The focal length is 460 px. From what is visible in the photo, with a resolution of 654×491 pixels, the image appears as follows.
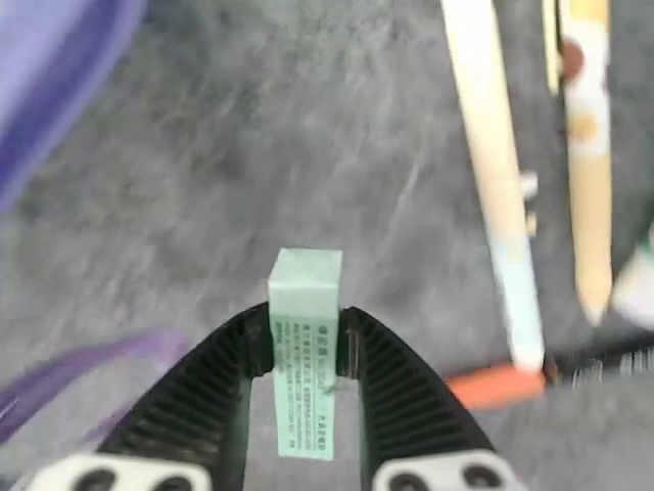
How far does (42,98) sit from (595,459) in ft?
0.821

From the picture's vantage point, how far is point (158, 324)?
0.181 meters

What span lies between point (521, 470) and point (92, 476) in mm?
208

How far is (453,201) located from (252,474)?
16.9 cm

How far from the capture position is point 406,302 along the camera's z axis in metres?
0.172

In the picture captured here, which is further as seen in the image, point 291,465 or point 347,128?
point 291,465

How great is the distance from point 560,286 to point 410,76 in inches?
3.68

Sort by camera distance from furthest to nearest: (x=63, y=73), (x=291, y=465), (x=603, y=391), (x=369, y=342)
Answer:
(x=291, y=465) → (x=603, y=391) → (x=369, y=342) → (x=63, y=73)

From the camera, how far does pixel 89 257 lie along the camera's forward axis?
166 millimetres

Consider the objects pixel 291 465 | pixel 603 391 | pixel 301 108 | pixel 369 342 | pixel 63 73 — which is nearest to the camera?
pixel 63 73

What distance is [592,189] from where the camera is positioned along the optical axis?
5.43 inches

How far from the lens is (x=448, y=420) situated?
0.087 m

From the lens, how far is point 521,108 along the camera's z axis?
13.5 centimetres

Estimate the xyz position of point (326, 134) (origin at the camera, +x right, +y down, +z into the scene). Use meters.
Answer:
(-0.003, -0.034, 0.140)

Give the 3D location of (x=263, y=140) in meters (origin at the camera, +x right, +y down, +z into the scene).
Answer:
(-0.023, -0.032, 0.142)

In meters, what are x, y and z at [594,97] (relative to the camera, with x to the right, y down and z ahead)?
(0.068, -0.039, 0.123)

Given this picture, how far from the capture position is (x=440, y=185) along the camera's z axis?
14.8 cm

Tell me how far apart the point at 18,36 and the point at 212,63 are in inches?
2.11

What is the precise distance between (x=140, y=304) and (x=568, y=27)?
0.541 feet

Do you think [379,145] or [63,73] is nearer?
[63,73]

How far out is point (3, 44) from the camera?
3.27 inches

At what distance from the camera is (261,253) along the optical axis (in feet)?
0.533

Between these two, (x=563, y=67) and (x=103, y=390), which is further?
(x=103, y=390)
